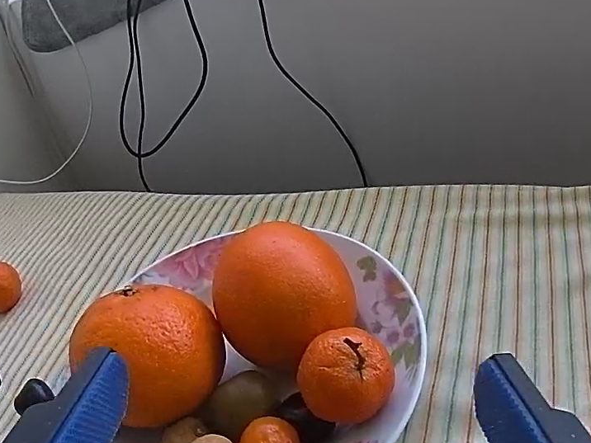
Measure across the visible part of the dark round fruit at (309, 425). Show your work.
True size ≈ 2.4 cm
Endpoints: (282, 400), (325, 440)
Size in the image = sqrt((325 - 282)^2 + (440 - 400)^2) = 59 px
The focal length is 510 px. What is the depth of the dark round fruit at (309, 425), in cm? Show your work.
Distance = focal length * true size / size in the image = 510 * 2.4 / 59 = 20.7 cm
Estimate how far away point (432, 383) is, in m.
0.220
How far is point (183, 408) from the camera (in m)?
0.199
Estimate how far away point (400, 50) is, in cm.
42.1
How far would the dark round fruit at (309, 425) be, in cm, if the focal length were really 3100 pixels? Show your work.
Distance = focal length * true size / size in the image = 3100 * 2.4 / 59 = 126.1 cm
